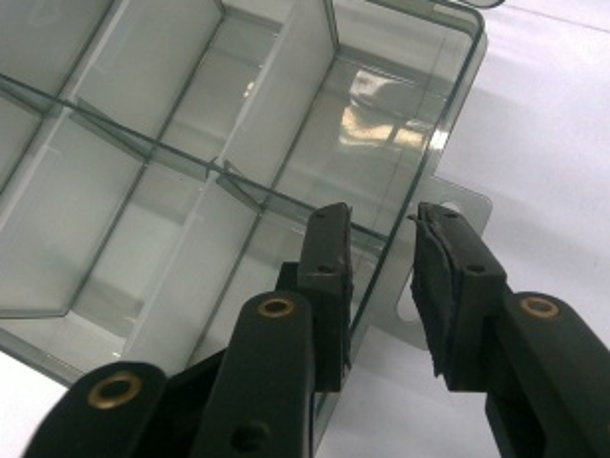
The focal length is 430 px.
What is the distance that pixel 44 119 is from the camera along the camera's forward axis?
17.5 cm

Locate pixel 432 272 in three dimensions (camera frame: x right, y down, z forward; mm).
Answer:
(25, 9, 82)

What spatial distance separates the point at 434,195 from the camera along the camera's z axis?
14.2 centimetres

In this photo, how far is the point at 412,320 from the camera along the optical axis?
136 millimetres

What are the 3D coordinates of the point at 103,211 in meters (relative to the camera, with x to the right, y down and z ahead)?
(-0.068, -0.006, 0.154)

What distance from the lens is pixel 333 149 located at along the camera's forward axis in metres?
0.151

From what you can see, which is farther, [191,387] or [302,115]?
[302,115]

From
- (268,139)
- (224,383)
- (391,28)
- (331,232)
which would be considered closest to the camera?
(224,383)

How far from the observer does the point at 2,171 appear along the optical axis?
170 mm

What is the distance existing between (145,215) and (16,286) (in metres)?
0.044

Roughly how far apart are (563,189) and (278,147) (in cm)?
9.5

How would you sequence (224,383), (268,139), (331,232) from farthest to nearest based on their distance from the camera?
(268,139) → (331,232) → (224,383)

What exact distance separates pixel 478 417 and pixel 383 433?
3.0 cm

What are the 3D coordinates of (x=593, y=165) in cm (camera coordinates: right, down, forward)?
(9.6, -2.1, 13.4)

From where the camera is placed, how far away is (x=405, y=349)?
135 mm

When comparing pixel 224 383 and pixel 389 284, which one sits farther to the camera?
pixel 389 284

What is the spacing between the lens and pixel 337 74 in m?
0.156

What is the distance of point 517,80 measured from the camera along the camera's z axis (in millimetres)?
144

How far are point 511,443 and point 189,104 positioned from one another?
0.492 ft

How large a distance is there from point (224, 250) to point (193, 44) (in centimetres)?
8.0

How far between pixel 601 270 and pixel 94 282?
0.558ft

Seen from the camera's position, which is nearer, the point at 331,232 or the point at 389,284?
the point at 331,232

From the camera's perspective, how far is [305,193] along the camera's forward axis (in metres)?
0.150
